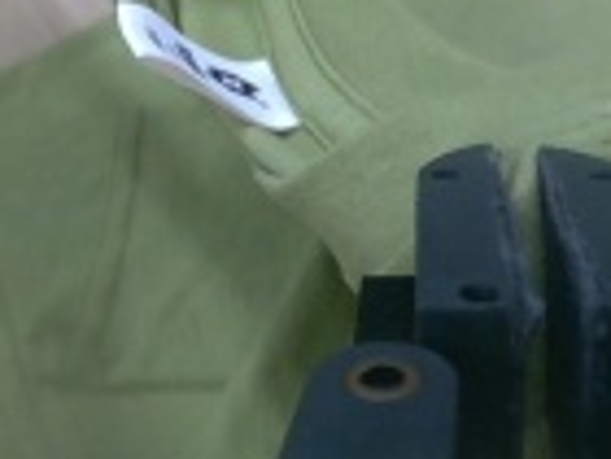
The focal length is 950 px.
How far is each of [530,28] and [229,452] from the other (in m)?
0.154

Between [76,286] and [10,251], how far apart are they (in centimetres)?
3.3

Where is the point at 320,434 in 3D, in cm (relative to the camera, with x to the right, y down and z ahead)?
(0.1, 1.4, 6.6)

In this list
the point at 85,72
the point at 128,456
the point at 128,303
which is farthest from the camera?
the point at 85,72

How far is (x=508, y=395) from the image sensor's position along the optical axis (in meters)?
0.079

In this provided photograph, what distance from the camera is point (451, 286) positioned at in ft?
0.266

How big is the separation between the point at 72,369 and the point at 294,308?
0.065m

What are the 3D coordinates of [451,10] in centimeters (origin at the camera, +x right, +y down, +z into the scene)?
(4.8, -7.1, 30.3)

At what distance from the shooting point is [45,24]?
1.252ft

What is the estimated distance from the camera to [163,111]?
1.057 ft

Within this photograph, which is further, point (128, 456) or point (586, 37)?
point (586, 37)

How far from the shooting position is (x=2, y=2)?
403mm

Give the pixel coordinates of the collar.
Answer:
(207, 76)

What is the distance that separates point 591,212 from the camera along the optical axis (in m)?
0.090

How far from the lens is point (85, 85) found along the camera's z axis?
345 mm

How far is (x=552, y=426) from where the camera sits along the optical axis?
8.7 centimetres

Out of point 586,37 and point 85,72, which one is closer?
point 586,37

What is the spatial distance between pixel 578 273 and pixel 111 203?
238 mm
